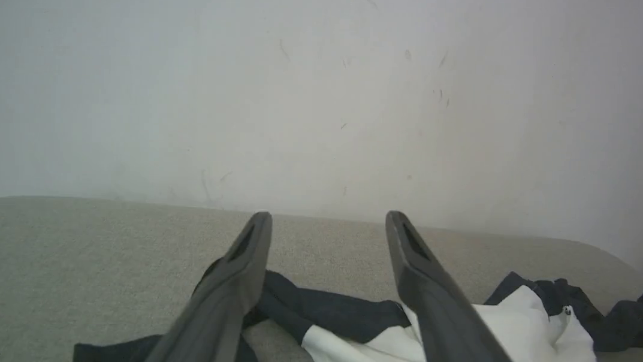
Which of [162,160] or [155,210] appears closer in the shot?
[155,210]

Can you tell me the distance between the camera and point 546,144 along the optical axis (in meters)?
0.563

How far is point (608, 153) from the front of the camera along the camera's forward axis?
0.582 m

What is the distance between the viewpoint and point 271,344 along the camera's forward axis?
23.8 centimetres

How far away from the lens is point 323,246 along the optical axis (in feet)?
1.231

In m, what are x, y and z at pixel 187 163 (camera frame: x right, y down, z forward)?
(-0.236, -0.031, 0.530)

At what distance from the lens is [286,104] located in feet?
1.636

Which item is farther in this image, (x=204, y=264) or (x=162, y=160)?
(x=162, y=160)

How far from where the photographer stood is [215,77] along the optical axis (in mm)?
473

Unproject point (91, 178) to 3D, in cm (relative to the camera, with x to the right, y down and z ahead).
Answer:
(-40.1, -0.5, 52.6)

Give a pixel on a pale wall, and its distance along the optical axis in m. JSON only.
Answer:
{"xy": [341, 59], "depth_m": 0.474}

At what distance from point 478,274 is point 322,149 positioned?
0.317 meters

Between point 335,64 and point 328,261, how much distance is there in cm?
31.2

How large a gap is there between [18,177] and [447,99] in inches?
29.94

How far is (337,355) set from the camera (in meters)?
0.218

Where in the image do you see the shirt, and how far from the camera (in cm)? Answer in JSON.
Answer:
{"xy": [515, 329], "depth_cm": 21.0}

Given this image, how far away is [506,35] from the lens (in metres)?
0.473

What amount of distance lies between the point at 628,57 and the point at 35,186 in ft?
3.649

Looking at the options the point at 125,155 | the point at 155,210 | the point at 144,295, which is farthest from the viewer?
the point at 125,155
